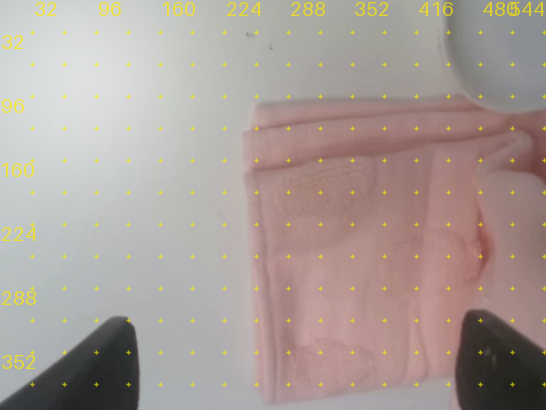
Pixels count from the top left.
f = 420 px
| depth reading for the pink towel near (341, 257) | 20.2 cm |
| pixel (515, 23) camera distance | 17.8 cm |
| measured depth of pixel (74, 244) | 18.9 cm |
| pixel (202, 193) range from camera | 18.8 cm |
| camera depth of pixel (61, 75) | 16.7 cm |
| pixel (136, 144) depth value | 17.8 cm |
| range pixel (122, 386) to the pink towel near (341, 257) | 12.2 cm |
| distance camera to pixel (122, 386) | 10.3 cm |
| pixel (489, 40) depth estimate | 17.9 cm |
